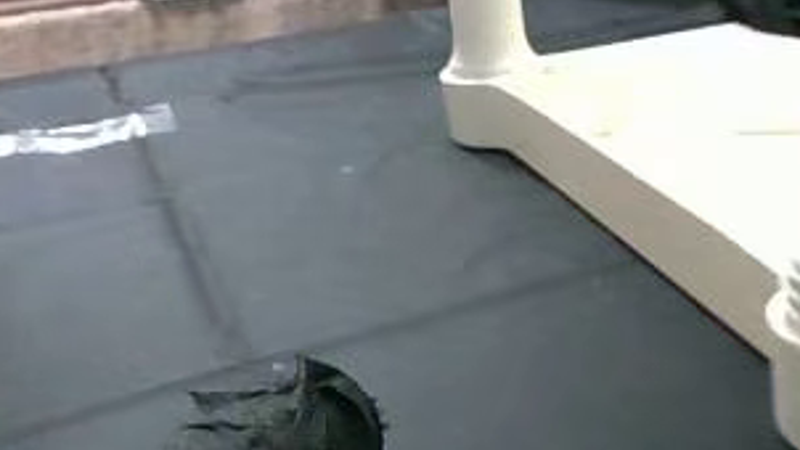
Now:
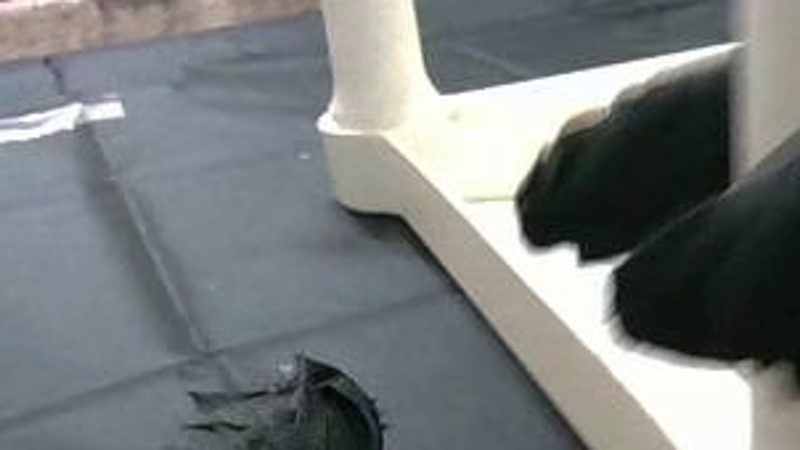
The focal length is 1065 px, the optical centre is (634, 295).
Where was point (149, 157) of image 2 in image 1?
[200, 166]
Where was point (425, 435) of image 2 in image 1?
[452, 440]
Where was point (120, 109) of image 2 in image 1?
[172, 119]
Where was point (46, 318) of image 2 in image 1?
[99, 321]
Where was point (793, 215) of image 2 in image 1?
moved
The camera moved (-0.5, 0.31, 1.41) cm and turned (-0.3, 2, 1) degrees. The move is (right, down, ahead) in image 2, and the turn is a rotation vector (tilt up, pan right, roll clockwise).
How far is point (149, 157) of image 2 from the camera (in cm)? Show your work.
In image 1: (200, 166)
Lens distortion: small
Corrected for the turn = (200, 166) rotated by (0.3, -2, -1) degrees = (153, 166)
Parallax in y = 166 - 157 = 9 px, too small to triangulate
Depth by eye ~ 53.2 cm
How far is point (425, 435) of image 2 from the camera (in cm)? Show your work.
In image 1: (452, 440)
Lens distortion: small
Corrected for the turn = (452, 440) rotated by (0.3, -2, -1) degrees = (416, 439)
Parallax in x = 416 - 425 = -9 px, too small to triangulate
Depth by eye ~ 29.6 cm
